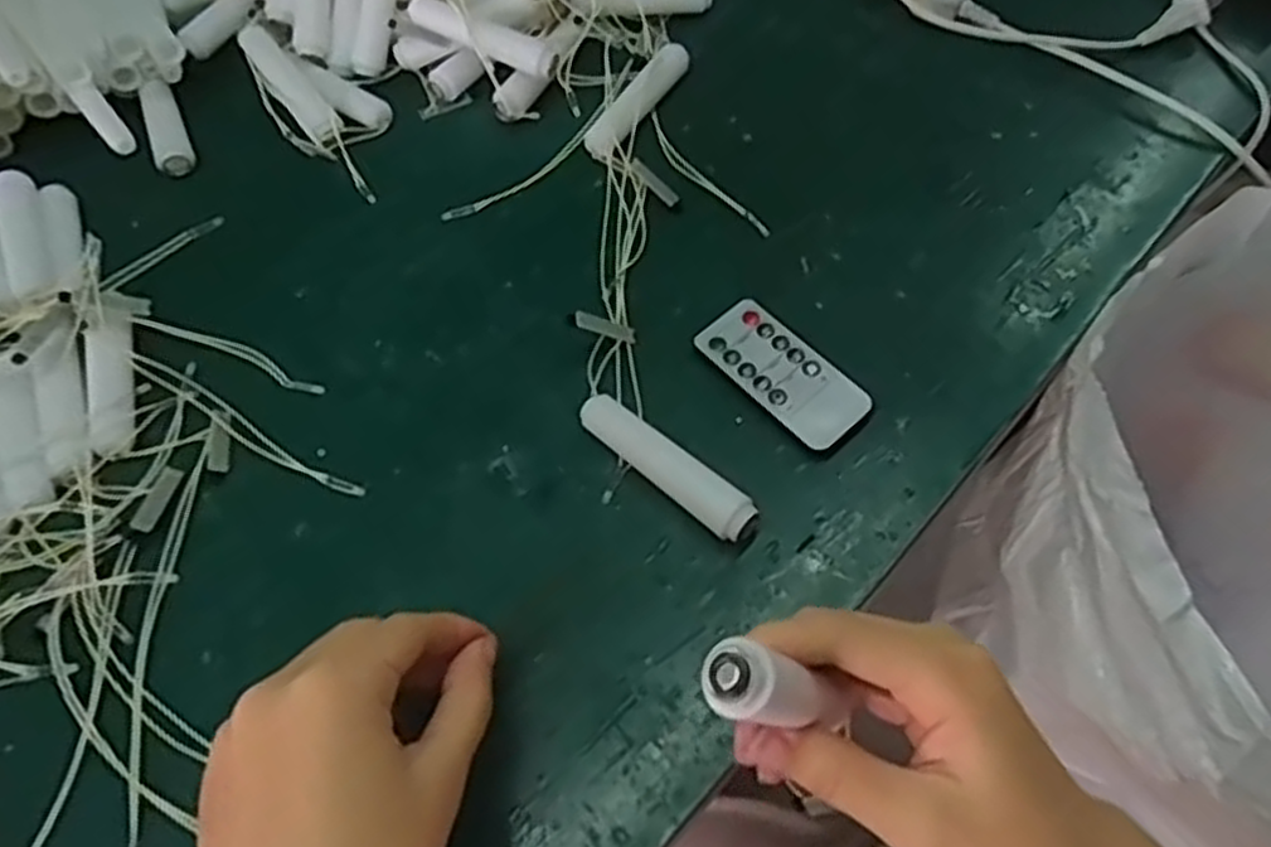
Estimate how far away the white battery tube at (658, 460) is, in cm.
39.1
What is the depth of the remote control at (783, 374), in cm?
41.9
